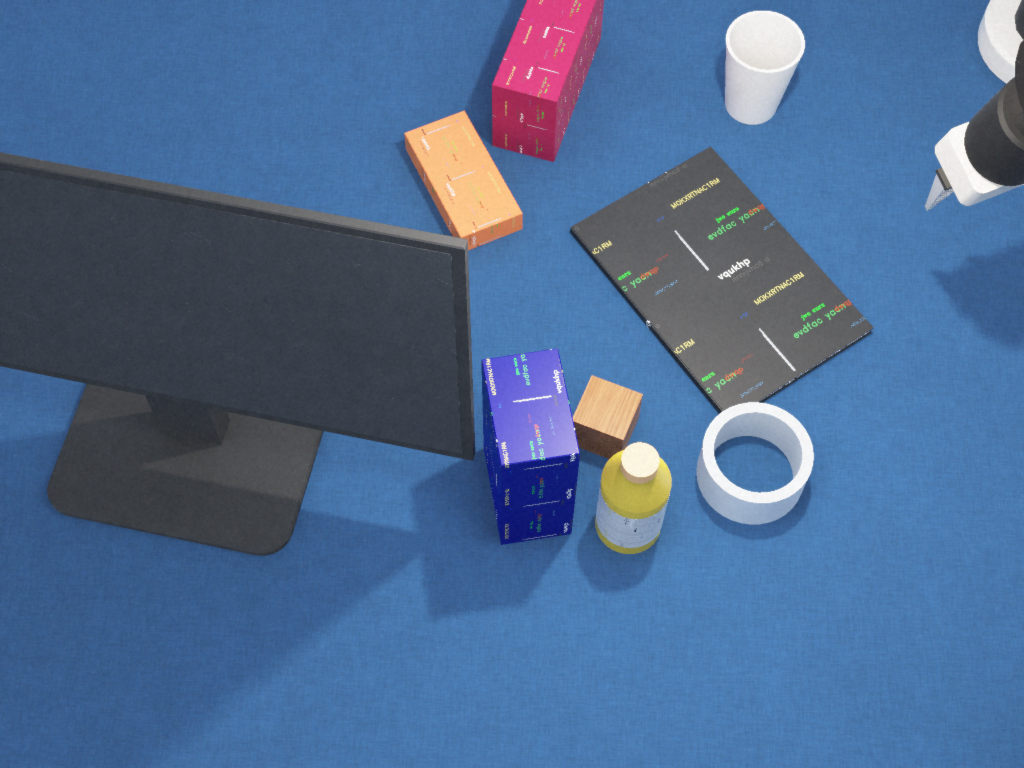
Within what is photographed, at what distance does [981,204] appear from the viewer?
1486mm

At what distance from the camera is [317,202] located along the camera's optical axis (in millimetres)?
1482

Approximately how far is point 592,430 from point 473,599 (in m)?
0.18

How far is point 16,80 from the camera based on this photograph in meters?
1.55

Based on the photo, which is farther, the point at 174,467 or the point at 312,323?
the point at 174,467

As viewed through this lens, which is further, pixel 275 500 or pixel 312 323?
pixel 275 500

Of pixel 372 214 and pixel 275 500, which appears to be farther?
pixel 372 214

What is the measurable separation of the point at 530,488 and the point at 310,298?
26.6 centimetres

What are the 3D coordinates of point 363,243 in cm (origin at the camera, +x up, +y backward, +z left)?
(9.0, -97.7, 9.5)

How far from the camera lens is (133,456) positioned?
134.7cm

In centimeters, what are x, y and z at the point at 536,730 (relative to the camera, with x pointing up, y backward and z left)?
(-28.2, -124.8, -2.0)

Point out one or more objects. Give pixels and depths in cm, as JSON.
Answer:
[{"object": "box", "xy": [544, 74], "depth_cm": 143.4}, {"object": "cup", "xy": [763, 51], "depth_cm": 151.1}]

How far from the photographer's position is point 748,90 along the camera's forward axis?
1473 mm

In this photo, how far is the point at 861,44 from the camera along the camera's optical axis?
1576mm

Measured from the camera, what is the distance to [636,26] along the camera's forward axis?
1.58m

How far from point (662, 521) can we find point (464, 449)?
0.19 meters

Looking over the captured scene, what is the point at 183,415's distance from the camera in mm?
1312

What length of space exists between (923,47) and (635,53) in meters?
0.30
